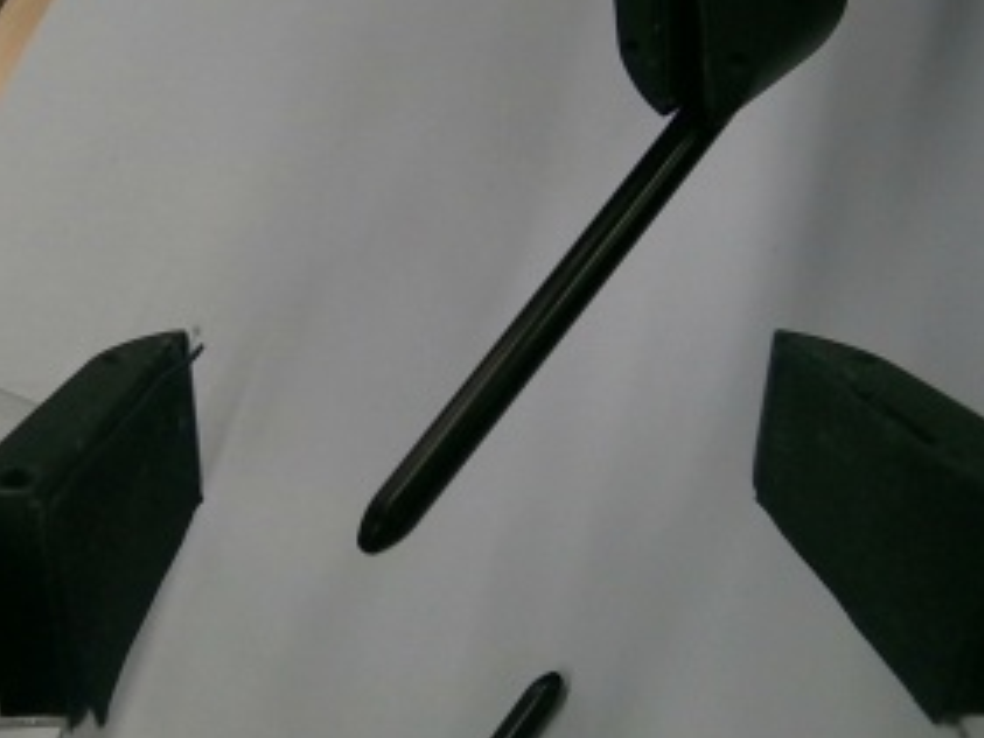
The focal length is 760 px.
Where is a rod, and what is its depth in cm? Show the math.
Location: (495, 386)
Edge pixels: (364, 549), (702, 121)
Size in pixels = √((702 - 364)² + (549 - 121)²) = 545 px
True size ≈ 8.3 cm
Depth = focal length × true size / size in pixels = 760 × 8.3 / 545 = 11.6 cm
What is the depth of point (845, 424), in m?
0.081
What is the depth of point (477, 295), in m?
0.228
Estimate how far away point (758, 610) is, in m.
0.165
